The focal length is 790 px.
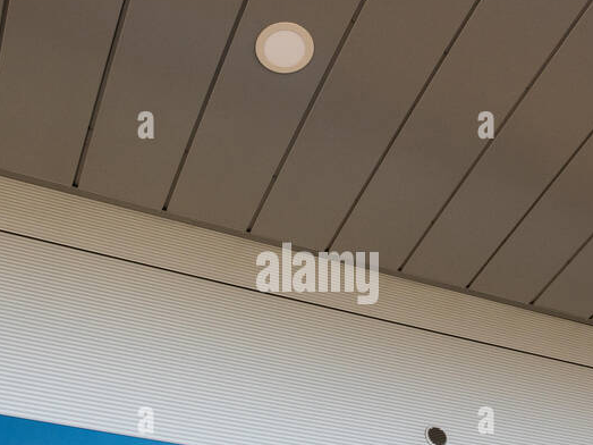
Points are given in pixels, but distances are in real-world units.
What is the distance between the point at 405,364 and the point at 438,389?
19cm

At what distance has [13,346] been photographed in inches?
114

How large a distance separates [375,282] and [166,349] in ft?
3.88

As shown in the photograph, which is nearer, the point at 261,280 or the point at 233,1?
the point at 233,1

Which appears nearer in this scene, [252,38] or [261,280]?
[252,38]

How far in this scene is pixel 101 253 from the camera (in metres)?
3.37

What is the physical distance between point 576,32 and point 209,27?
1.36m

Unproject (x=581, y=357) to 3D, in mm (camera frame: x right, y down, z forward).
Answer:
(1503, 711, 4082)

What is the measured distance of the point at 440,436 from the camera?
11.0 ft

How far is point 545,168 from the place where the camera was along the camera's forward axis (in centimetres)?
348

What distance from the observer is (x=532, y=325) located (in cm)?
409

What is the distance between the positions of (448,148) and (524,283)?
103 cm

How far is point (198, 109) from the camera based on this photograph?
326 cm

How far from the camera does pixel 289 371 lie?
3.33 metres

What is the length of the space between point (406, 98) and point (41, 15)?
4.55ft

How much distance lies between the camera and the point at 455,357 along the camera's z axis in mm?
3750

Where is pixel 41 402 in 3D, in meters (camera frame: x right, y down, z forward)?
(-0.91, 0.64, 2.78)

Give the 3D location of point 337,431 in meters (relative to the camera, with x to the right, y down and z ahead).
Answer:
(0.17, 0.87, 3.19)

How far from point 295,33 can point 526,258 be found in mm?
1672

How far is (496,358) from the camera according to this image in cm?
385
